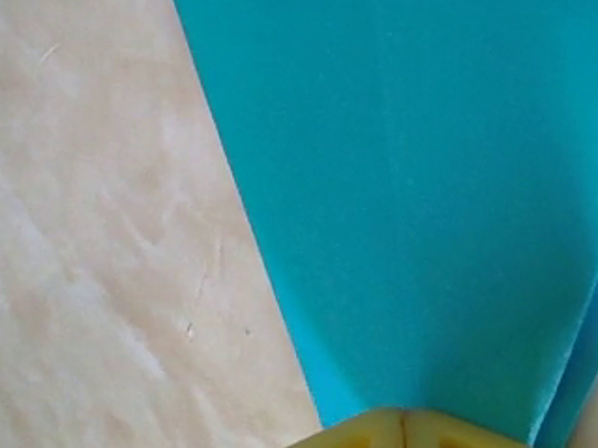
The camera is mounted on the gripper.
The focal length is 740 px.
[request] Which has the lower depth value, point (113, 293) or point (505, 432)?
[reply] Point (505, 432)
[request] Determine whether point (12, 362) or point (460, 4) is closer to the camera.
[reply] Point (460, 4)
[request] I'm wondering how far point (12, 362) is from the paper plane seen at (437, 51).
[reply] 15.9 centimetres
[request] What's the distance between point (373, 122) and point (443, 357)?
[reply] 2.9 centimetres
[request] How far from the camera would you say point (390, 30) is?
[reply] 8.5 centimetres
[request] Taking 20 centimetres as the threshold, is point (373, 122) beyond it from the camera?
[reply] No
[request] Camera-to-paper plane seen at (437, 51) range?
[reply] 8.0 centimetres
